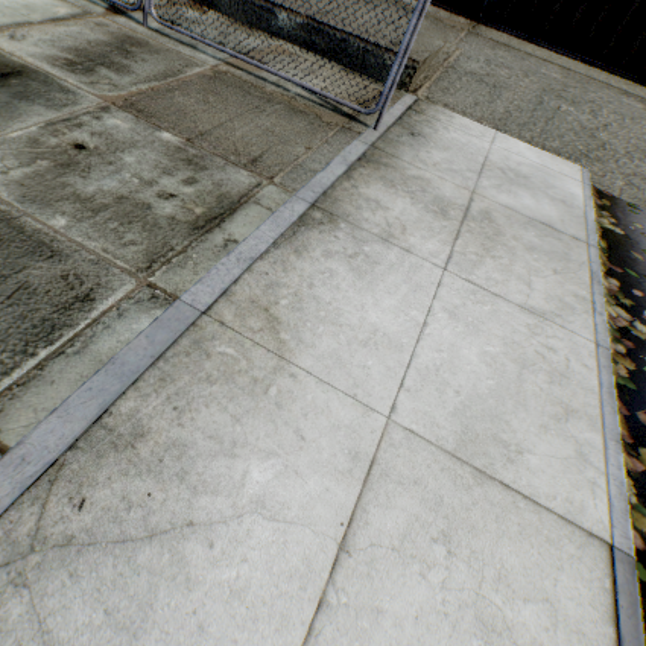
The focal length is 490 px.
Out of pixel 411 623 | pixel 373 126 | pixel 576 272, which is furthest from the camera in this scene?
pixel 373 126

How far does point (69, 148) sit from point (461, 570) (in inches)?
164

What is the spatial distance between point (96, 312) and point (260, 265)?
4.11 feet

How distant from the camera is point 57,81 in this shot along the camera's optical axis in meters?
4.64

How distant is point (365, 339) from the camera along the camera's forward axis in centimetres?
343

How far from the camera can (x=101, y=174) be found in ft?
12.4

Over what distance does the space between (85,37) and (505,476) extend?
6.61m

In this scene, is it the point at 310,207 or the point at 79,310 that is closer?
the point at 79,310

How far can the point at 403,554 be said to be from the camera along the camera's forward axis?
2.48 meters

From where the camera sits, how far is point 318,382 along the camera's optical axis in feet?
9.96

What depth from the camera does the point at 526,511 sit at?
2.90 meters

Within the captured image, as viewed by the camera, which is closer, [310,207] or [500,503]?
[500,503]

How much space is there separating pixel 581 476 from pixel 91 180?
4.04 meters

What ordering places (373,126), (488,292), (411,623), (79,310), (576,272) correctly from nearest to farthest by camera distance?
(411,623)
(79,310)
(488,292)
(576,272)
(373,126)

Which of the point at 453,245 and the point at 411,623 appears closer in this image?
the point at 411,623

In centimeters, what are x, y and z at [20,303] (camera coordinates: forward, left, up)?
(270, 178, 12)

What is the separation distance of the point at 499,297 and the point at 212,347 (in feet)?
8.58

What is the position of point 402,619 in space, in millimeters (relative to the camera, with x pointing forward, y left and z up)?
(2282, -329, -1278)

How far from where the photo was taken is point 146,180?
393 centimetres

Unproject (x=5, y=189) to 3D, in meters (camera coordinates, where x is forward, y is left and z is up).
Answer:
(3.31, 2.35, 0.99)

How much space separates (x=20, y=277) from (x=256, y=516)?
2003mm

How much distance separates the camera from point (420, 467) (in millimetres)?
2859

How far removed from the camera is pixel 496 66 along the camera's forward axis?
8.91 meters
